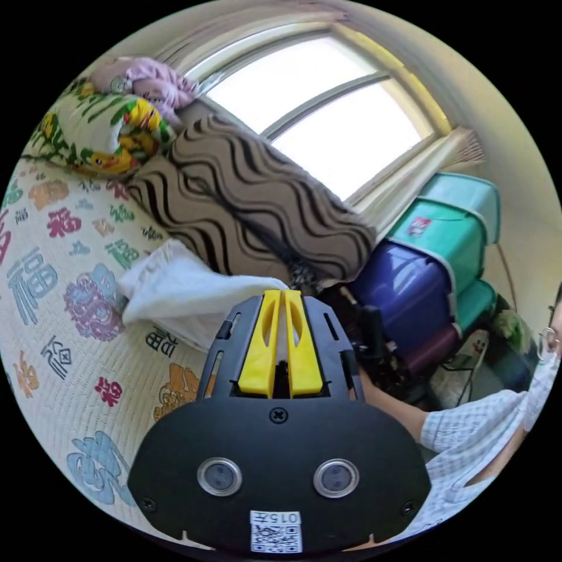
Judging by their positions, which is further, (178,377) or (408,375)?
(408,375)

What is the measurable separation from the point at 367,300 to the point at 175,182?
3.000 feet

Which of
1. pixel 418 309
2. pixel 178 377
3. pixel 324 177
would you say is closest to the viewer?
pixel 178 377

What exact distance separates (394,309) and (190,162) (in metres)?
0.98

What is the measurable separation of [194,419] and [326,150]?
4.335ft

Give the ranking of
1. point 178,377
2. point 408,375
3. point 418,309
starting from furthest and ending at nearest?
point 408,375 → point 418,309 → point 178,377

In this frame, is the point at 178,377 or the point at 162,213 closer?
the point at 178,377

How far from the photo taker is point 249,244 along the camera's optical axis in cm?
65.0

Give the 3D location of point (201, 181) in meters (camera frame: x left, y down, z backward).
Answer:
(0.338, -0.433, -0.547)

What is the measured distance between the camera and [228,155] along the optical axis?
51.6 centimetres

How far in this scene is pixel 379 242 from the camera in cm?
69.1

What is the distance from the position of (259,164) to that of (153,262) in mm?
531

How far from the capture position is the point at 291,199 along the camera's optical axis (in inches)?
23.46

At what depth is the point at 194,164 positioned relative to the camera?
510mm

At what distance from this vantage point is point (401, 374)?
0.60m

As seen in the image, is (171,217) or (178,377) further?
(171,217)

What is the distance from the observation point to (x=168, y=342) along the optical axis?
0.993 ft

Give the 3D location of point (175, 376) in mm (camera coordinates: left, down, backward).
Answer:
(222, 183, -264)

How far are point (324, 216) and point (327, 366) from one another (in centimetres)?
65.1

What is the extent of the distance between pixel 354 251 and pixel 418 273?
0.953 ft

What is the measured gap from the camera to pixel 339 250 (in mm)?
669

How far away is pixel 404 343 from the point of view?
0.55 m

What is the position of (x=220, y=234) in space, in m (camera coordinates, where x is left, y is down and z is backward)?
(0.251, -0.210, -0.612)
